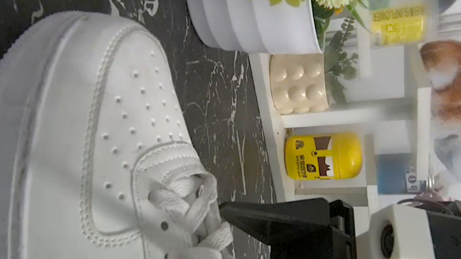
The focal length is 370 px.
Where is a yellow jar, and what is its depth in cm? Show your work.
Position in the image: (321, 157)
Endpoints: (284, 157), (362, 155)
Span in pixels = sqrt((362 - 284)^2 + (157 - 155)^2) = 78 px
True span ≈ 12.5 cm
Depth = focal length * true span / span in pixels = 370 * 12.5 / 78 = 59.3 cm
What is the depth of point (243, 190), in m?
0.47
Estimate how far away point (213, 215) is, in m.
0.18
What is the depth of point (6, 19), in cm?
17.0
